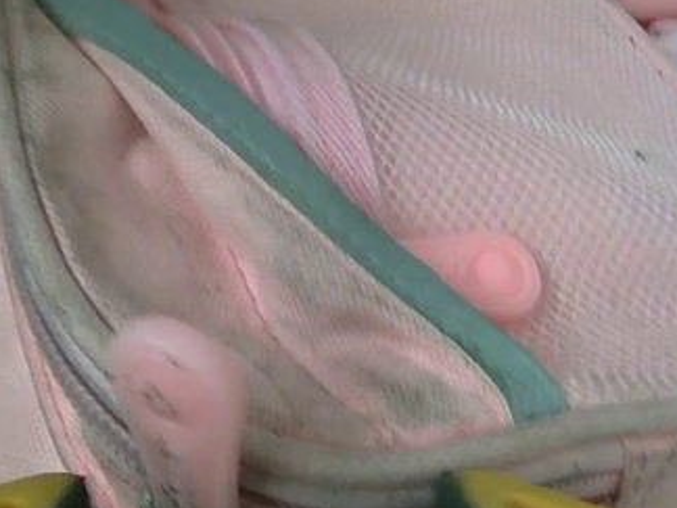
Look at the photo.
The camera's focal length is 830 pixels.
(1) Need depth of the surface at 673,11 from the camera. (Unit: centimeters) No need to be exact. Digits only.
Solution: 23
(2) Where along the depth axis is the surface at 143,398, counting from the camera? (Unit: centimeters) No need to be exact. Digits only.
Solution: 10
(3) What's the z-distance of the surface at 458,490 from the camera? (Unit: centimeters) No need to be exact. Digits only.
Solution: 9
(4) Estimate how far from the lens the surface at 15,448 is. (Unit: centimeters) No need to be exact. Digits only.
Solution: 13
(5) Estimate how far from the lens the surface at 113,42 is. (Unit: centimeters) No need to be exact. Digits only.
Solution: 13
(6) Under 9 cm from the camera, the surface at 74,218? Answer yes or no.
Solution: no
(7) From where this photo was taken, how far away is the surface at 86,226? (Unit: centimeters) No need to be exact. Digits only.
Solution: 12
